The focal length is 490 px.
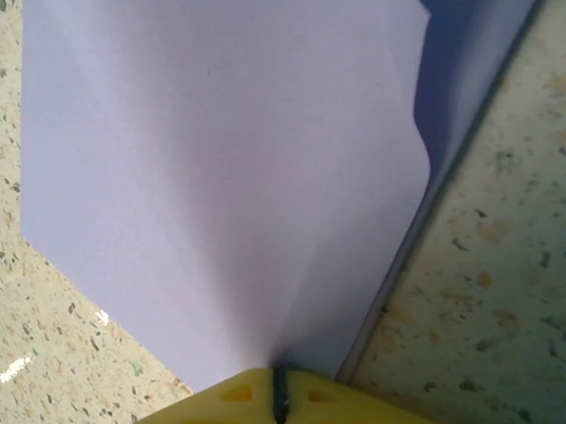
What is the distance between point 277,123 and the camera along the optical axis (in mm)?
76

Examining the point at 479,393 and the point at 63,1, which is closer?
the point at 479,393

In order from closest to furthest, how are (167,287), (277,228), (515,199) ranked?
1. (515,199)
2. (277,228)
3. (167,287)

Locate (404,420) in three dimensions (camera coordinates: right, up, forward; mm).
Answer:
(17, -29, 69)

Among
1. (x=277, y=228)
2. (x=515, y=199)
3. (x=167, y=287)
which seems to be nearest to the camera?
(x=515, y=199)

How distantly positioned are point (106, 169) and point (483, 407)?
0.084 metres

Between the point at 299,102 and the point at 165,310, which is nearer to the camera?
the point at 299,102

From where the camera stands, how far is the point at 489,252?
0.064 meters

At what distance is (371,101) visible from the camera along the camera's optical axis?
0.067 meters

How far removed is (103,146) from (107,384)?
0.229 ft

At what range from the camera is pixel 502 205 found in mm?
62

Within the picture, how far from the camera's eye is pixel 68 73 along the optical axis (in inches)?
4.06

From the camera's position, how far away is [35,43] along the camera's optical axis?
0.108m

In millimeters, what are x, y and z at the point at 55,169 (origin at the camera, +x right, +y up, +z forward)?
(-55, 10, 117)

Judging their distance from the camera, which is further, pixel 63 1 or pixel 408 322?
pixel 63 1

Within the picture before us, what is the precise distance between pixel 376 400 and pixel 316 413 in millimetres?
10

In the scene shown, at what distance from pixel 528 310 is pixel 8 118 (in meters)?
0.124

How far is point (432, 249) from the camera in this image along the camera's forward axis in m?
0.069

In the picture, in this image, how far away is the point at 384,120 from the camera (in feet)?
0.218

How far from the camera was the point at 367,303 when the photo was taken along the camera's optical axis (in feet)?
0.255

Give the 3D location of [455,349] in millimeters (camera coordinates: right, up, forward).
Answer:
(25, -20, 71)

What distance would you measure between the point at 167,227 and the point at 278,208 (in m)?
0.029
